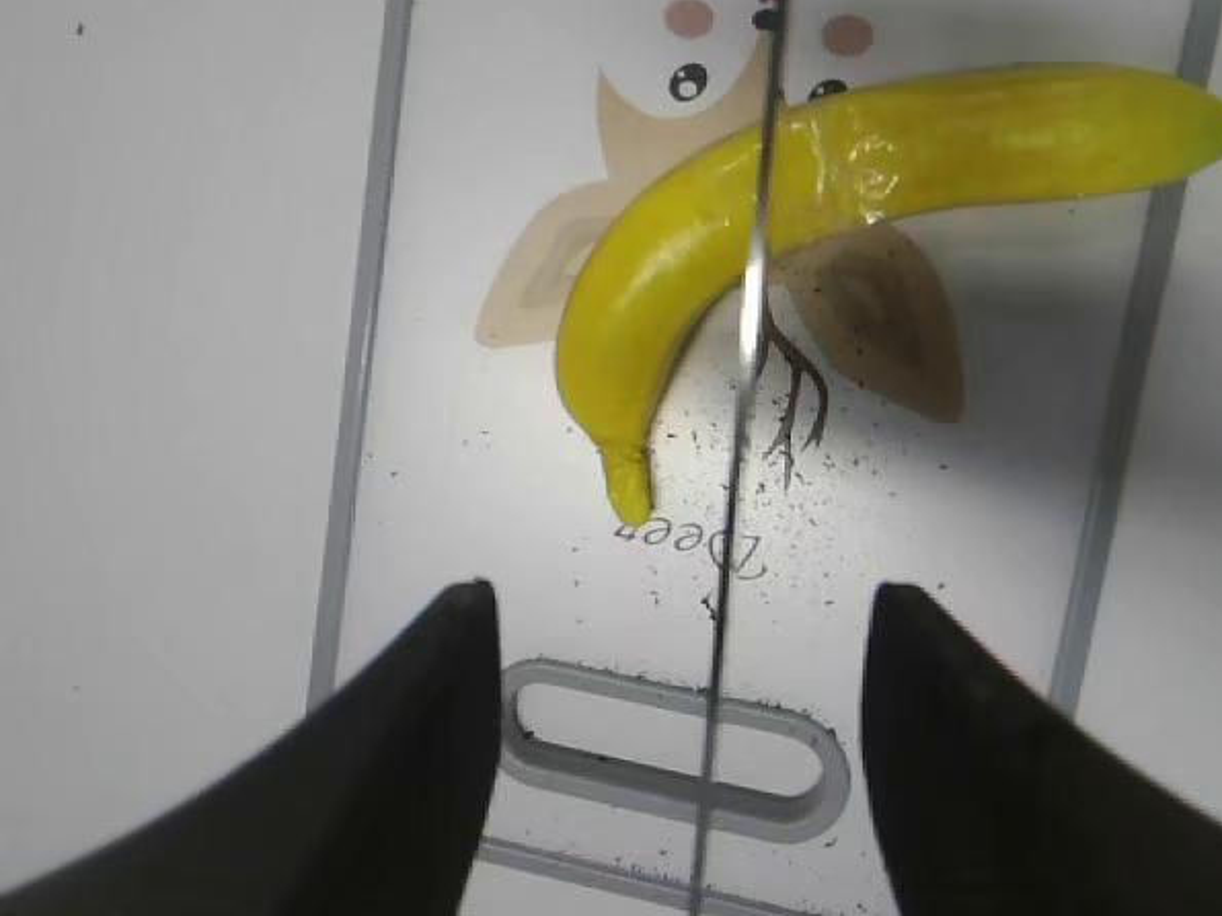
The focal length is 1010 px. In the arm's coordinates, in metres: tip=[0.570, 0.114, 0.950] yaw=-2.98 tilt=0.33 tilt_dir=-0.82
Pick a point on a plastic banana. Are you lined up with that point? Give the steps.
Plastic banana: at (1052, 130)
Going straight down, the gripper lands at: (785, 460)
Error right in the image: about 0.061 m
Error up in the image: about 0.084 m
Image right, in the arm's axes = (cos(yaw), sin(yaw)) = (cos(-2.98), sin(-2.98)) = (-0.987, -0.161)
Image up, in the arm's axes = (-sin(yaw), cos(yaw)) = (0.161, -0.987)
Move = error right * image right + error up * image up = 0.061 * (-0.987, -0.161) + 0.084 * (0.161, -0.987) = (-0.047, -0.093) m
Goal = tip + move = (0.570, 0.114) + (-0.047, -0.093) = (0.523, 0.021) m
Distance to move = sqrt((-0.047)^2 + (-0.093)^2) = 0.104 m
Lined up (within 0.02 m)? 0.104 >= 0.02, so no
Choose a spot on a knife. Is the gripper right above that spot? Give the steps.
Knife: at (754, 274)
Going straight down, the gripper lands at: (785, 460)
Error right in the image: about -0.009 m
Error up in the image: about 0.052 m
Image right, in the arm's axes = (cos(yaw), sin(yaw)) = (cos(-2.98), sin(-2.98)) = (-0.987, -0.161)
Image up, in the arm's axes = (-sin(yaw), cos(yaw)) = (0.161, -0.987)
Move = error right * image right + error up * image up = -0.009 * (-0.987, -0.161) + 0.052 * (0.161, -0.987) = (0.017, -0.050) m
Goal = tip + move = (0.570, 0.114) + (0.017, -0.050) = (0.587, 0.064) m
Distance to move = sqrt(0.017^2 + (-0.050)^2) = 0.053 m
Lined up (within 0.02 m)? 0.053 >= 0.02, so no
